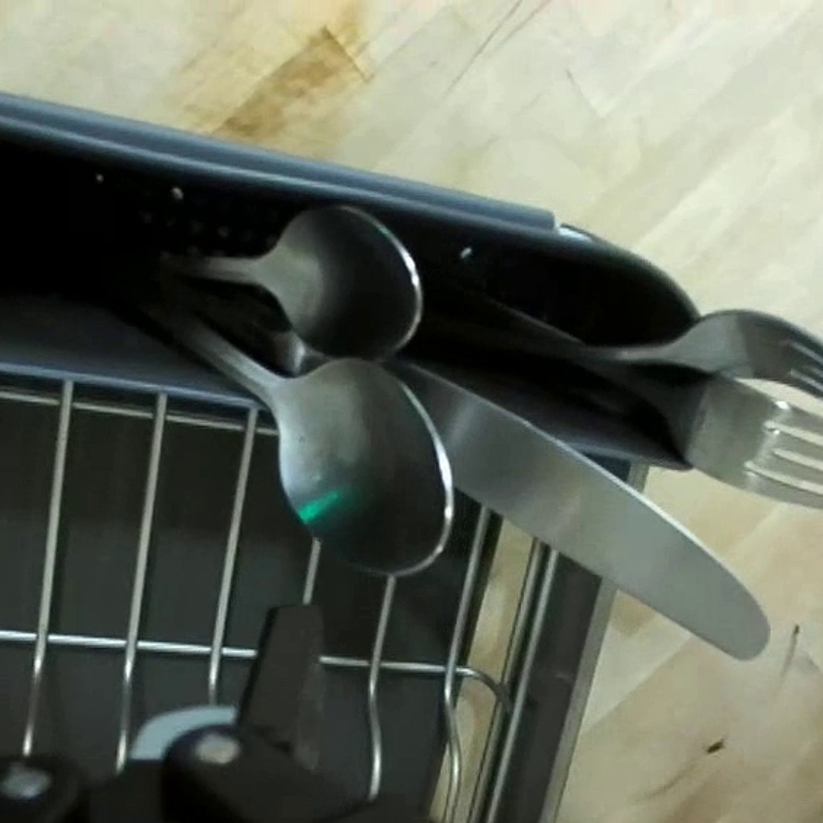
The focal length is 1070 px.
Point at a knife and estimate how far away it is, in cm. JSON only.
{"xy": [599, 511], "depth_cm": 23.0}
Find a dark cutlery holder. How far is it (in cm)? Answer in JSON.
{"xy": [88, 139], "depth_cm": 23.0}
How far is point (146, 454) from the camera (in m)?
0.365
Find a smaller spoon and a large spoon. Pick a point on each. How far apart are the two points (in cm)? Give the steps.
Smaller spoon: pixel (348, 283), depth ~ 23.7 cm
Large spoon: pixel (365, 467), depth ~ 22.2 cm
Difference across the image ~ 4.2 cm
Depth difference = 23.7 - 22.2 = 1.5 cm
Distance = sqrt(difference across the image**2 + depth difference**2) = sqrt(4.2**2 + 1.5**2) = 4.5 cm
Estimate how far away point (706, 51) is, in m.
0.412
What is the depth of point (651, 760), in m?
0.518
